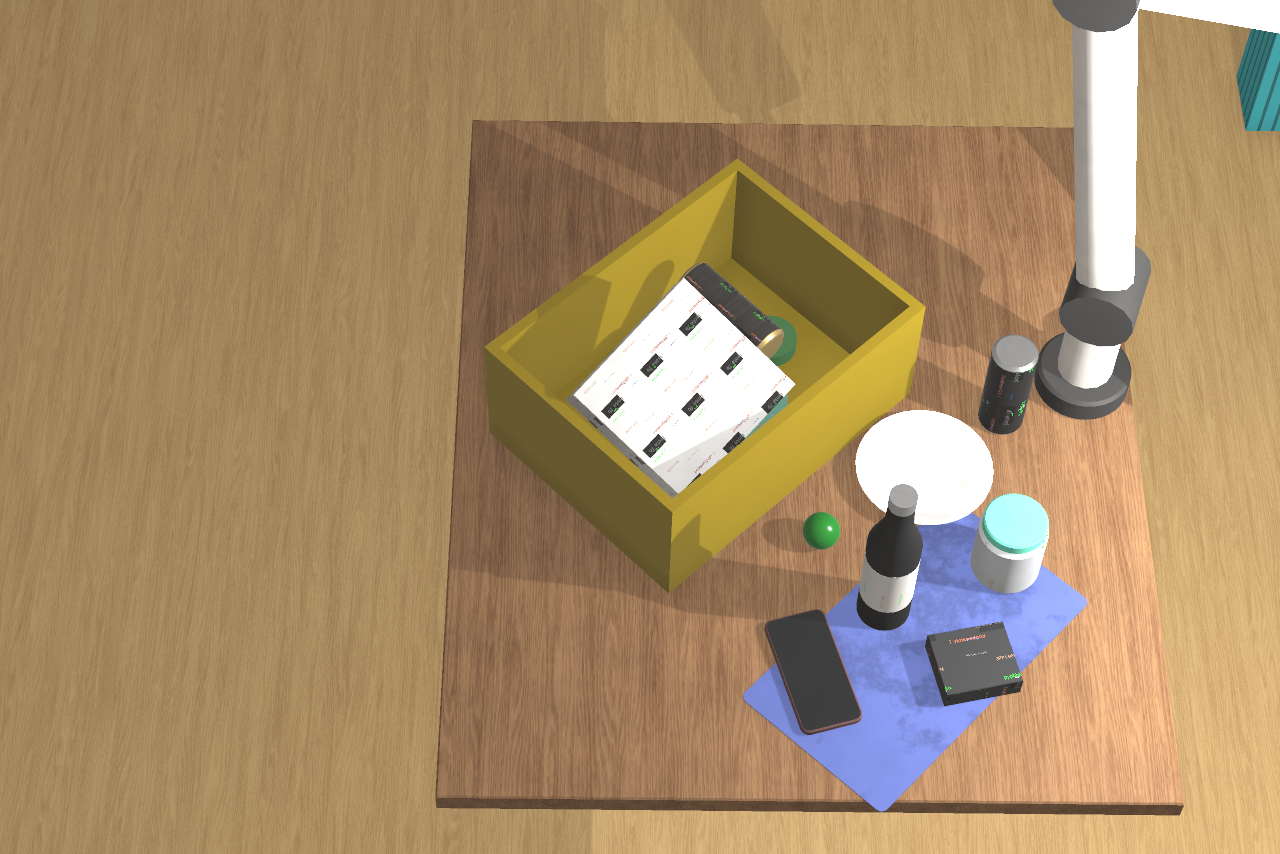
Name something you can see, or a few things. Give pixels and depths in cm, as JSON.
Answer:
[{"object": "plate", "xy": [926, 464], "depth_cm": 292.2}, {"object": "box", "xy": [973, 663], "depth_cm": 275.0}]

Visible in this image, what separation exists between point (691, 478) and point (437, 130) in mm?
1824

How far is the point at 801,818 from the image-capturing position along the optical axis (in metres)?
3.705

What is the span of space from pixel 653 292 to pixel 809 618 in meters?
0.456

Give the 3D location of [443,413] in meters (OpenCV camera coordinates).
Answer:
(-0.320, -0.022, 4.102)

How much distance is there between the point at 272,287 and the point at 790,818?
4.219 feet

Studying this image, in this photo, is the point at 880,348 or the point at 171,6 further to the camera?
the point at 171,6

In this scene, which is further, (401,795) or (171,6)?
(171,6)

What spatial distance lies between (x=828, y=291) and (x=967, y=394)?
20.7 centimetres

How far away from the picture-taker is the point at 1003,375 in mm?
2856

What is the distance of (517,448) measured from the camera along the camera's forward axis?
290.9 cm

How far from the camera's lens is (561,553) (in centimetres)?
285.3

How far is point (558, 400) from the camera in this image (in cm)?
276.5

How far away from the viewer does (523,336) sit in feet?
9.279

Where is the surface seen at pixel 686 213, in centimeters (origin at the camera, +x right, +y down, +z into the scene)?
(5.4, -24.8, 292.9)

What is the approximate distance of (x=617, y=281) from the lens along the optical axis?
2.911 m

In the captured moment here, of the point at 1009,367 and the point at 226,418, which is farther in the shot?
the point at 226,418

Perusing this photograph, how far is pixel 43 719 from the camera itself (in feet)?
12.398
